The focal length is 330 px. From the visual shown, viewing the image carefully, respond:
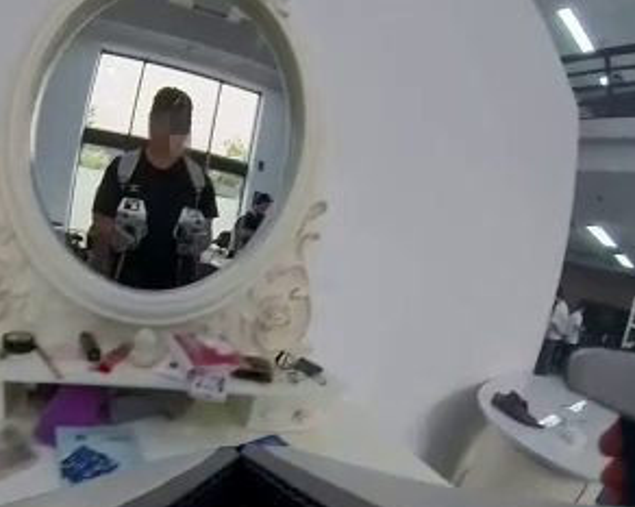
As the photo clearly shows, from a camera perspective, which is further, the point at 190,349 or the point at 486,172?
the point at 486,172

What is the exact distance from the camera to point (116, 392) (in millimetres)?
409

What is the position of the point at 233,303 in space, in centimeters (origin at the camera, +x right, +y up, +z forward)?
(-14.6, -8.8, 56.1)

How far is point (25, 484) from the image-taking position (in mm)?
210

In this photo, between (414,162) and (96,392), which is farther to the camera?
(414,162)

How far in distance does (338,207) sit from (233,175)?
0.212 m

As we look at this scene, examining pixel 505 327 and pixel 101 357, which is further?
pixel 505 327

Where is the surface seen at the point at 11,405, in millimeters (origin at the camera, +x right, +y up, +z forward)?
(-410, -205, 293)

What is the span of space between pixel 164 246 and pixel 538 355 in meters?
1.555

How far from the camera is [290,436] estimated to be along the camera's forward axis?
0.500 metres

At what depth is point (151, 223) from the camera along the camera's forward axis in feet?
1.621

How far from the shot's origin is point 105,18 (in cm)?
40.7

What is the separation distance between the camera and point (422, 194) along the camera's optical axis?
30.79 inches

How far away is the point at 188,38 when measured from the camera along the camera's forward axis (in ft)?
1.621

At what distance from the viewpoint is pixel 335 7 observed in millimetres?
603

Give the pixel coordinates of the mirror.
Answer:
(162,164)

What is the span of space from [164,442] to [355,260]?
0.497 m

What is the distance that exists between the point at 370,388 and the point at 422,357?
0.611 ft
